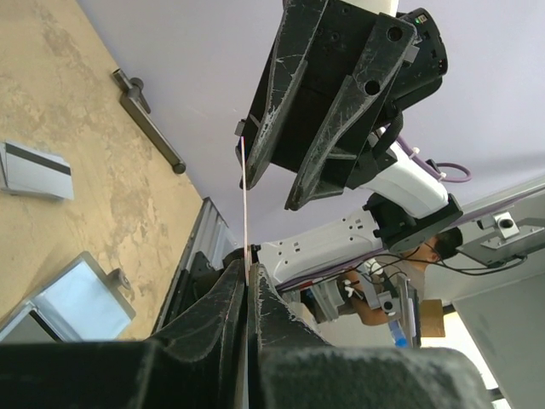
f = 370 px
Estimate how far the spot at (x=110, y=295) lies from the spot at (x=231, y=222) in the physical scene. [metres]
They're about 0.533 metres apart.
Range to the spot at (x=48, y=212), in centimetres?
It's about 43.1 centimetres away.
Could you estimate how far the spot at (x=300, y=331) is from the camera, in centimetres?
7.8 centimetres or so.
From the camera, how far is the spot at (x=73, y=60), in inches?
Looks like 23.7 inches.
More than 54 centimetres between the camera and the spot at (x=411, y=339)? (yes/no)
Yes
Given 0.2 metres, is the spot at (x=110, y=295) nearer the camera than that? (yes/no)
No
